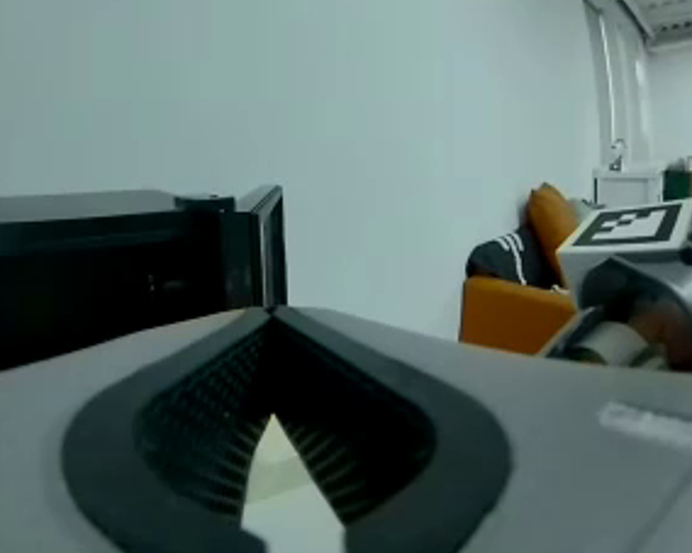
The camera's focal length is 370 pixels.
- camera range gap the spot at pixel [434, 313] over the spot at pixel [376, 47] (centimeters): 52.6
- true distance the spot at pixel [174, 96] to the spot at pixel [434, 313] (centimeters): 126.7
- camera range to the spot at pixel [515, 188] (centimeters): 186.0
